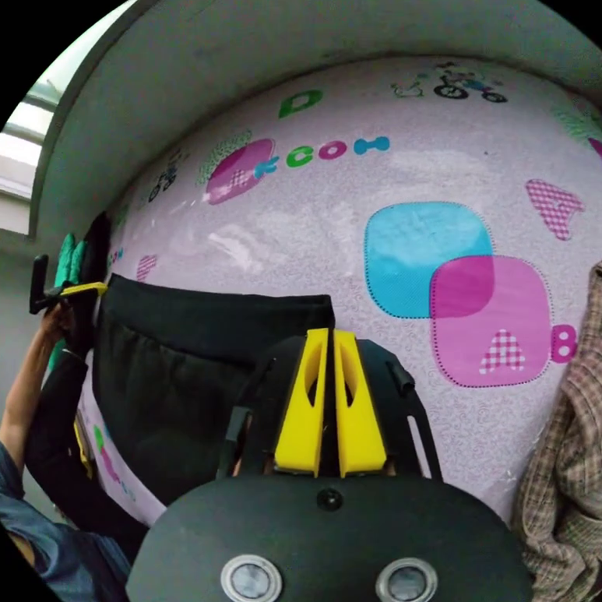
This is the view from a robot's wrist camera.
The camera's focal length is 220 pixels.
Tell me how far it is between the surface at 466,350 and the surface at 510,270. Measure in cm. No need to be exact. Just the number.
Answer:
9
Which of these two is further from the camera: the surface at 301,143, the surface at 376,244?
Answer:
surface at 301,143
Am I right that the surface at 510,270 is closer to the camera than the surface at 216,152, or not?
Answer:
yep
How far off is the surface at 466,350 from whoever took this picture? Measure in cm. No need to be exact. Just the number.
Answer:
15
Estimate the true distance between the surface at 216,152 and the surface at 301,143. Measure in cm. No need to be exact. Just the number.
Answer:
21
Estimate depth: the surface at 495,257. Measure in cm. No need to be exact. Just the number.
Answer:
15
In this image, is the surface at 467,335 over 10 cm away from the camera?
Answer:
yep
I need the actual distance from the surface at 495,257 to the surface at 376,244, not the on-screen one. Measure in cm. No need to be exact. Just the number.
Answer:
12
